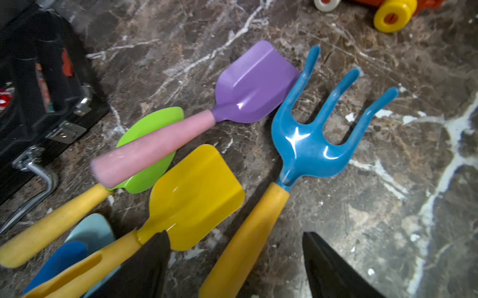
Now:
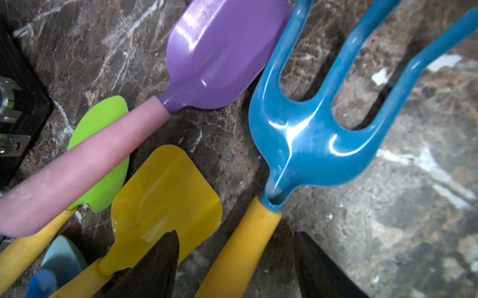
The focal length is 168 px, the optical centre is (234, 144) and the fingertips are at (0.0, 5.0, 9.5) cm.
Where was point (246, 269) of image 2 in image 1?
[264, 232]
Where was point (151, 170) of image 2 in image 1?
[190, 163]
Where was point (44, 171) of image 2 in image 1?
[134, 142]
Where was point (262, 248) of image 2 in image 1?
[276, 216]
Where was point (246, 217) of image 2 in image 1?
[265, 194]
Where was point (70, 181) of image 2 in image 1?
[149, 152]
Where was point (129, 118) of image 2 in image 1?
[192, 119]
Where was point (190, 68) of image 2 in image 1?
[230, 97]
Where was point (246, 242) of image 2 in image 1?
[265, 211]
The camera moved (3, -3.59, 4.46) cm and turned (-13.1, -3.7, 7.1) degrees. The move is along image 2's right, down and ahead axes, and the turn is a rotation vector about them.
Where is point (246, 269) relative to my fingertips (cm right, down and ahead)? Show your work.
Match in image 1: (264, 232)
Lens distortion: small
Corrected for the turn = (264, 232) rotated by (13.1, 3.7, -7.1) degrees = (280, 184)
Parallax in y = 184 - 269 = -85 px
Pixels from centre = 184 - 144 = 40 px
Depth = (focal length · move down - pixels from centre · move ahead) / parallax = (168 · (-3.59) - 40 · 4.46) / (-85) = (-603.12 - 178.4) / (-85) = -781.52 / (-85) = 9.2 cm
Right of the camera ≈ 0.7 cm
Down from the camera ≈ 6.4 cm
Offset = (right, down, depth) - fingertips = (0.7, 6.4, 9.2) - (0.0, 5.0, 9.5) = (0.7, 1.4, -0.3) cm
Between the fingers? maybe
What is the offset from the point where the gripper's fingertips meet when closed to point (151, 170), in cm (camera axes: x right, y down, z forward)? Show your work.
Match in image 1: (190, 163)
Lens distortion: small
Corrected for the turn = (190, 163) rotated by (13.1, 3.7, -7.1) degrees = (202, 129)
Parallax in x = 202 - 151 = 51 px
Pixels from centre = 202 - 234 = -32 px
Depth = (focal length · move right - pixels from centre · move ahead) / parallax = (168 · 3 - (-32) · 4.46) / 51 = (504 - (-142.72)) / 51 = 646.72 / 51 = 12.7 cm
Right of the camera = (x - centre x) · depth / focal length = (151 - 234) · 12.7 / 168 = -6.3 cm
Down from the camera = (y - centre y) · depth / focal length = (170 - 144) · 12.7 / 168 = 2.0 cm
Offset = (right, down, depth) - fingertips = (-6.3, 2.0, 12.7) - (0.0, 5.0, 9.5) = (-6.3, -3.0, 3.2) cm
Between the fingers? no
